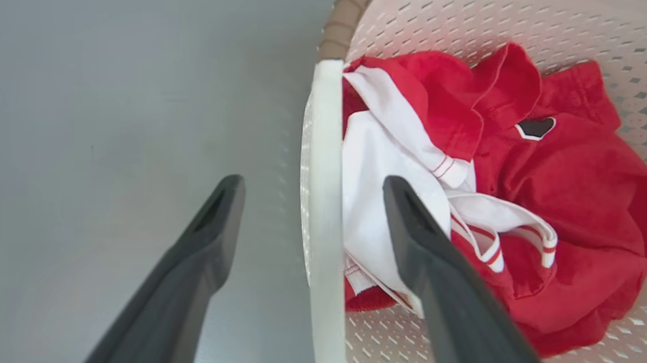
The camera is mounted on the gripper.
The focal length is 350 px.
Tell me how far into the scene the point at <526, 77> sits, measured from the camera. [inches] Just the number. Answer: 9
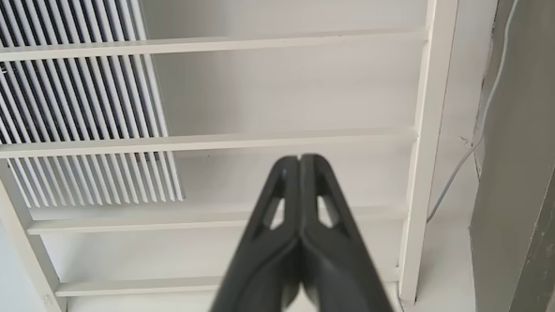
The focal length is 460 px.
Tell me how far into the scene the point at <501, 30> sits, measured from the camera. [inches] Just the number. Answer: 35
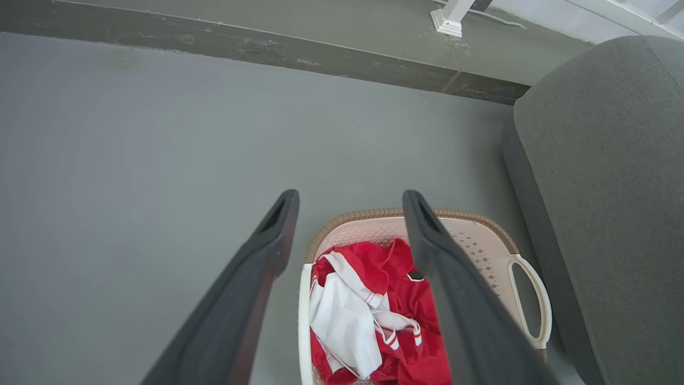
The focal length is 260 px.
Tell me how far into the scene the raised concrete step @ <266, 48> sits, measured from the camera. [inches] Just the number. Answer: 19
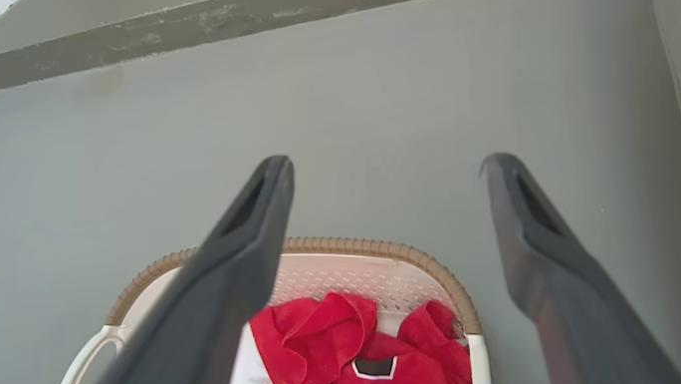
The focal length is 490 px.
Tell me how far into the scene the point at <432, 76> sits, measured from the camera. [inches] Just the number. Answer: 20
